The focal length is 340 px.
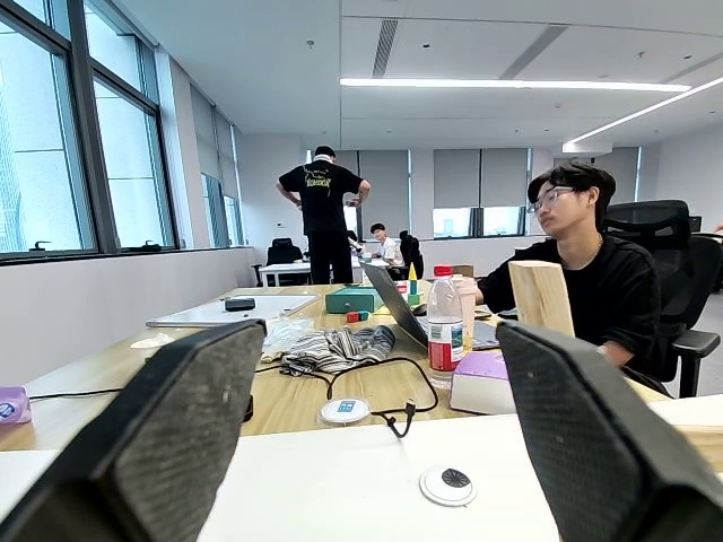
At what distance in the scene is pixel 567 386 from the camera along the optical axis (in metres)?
0.063

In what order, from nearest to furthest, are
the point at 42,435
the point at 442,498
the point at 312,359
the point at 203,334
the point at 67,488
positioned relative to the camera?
the point at 67,488 < the point at 203,334 < the point at 442,498 < the point at 42,435 < the point at 312,359

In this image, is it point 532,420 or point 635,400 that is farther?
point 532,420

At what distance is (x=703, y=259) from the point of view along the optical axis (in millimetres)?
985

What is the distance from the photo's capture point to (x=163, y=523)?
0.188ft

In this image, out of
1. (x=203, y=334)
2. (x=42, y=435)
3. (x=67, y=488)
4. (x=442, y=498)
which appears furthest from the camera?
(x=42, y=435)

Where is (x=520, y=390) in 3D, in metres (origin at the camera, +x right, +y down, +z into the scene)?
(0.035, 0.022, 0.082)

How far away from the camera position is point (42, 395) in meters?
0.568

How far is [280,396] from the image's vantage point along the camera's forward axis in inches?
21.47

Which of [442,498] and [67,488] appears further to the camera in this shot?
[442,498]

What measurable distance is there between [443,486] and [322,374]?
327mm

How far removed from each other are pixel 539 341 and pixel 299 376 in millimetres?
580

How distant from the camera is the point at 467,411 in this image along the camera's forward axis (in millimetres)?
497

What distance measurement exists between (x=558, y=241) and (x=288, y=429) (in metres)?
0.916

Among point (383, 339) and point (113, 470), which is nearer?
point (113, 470)

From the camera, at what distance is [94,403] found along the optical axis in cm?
53.6

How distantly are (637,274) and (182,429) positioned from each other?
1.157 metres

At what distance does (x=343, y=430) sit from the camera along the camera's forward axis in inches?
17.41

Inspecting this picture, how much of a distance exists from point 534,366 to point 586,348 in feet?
0.036

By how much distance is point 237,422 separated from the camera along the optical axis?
0.082m

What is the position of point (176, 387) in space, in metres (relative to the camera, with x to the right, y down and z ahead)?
(-0.035, 0.016, 0.061)

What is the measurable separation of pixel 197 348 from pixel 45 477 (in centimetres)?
2.8

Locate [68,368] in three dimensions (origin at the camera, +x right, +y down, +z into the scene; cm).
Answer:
(-60.0, 14.1, 67.4)
